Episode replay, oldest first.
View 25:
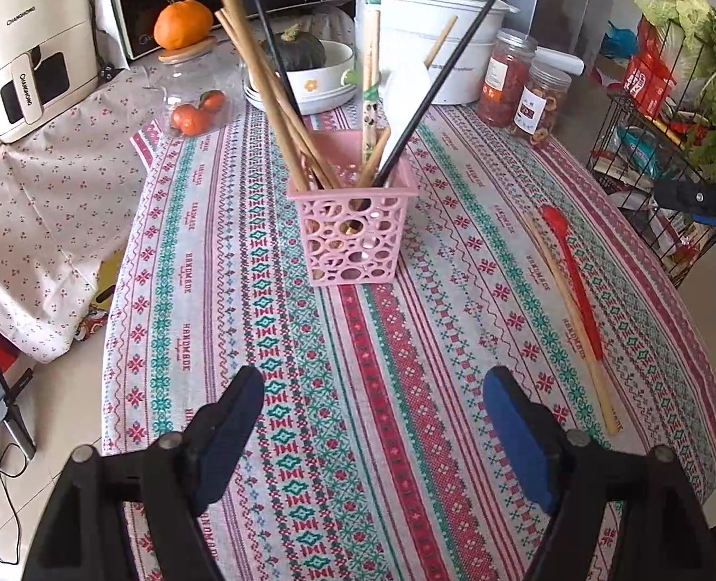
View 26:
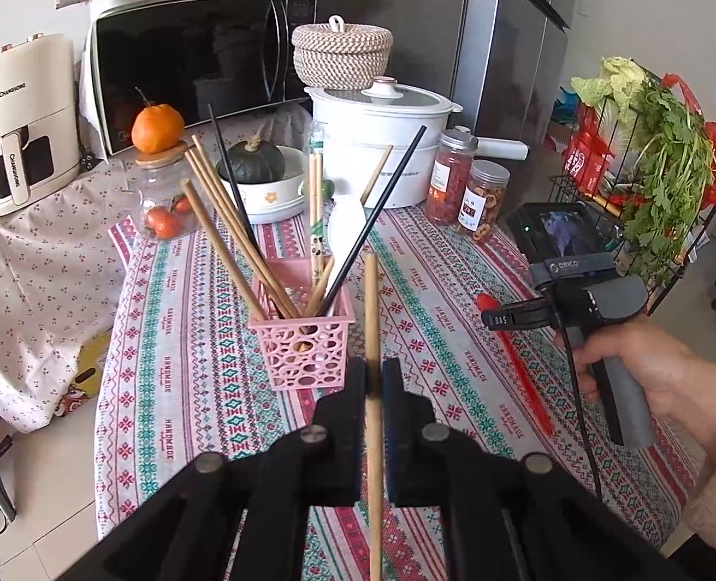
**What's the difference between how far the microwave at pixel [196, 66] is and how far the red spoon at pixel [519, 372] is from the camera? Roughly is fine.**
About 12 centimetres further away.

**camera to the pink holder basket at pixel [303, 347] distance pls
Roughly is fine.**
Close to 26 centimetres.

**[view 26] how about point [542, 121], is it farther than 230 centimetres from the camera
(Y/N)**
N

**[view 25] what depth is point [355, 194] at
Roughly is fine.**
The depth is 19 centimetres.

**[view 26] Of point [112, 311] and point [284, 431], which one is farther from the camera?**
That's point [112, 311].

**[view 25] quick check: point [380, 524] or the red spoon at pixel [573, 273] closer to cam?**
Point [380, 524] is closest.

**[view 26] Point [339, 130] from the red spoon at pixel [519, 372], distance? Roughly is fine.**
Roughly 40 centimetres.

